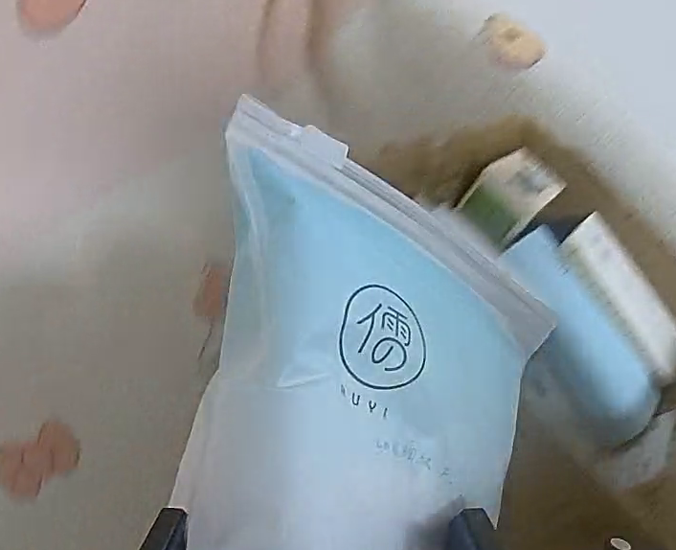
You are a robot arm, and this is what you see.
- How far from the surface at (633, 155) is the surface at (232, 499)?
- 45 cm
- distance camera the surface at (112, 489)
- 30 cm
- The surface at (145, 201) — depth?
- 47 cm
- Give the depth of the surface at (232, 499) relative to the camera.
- 10 cm
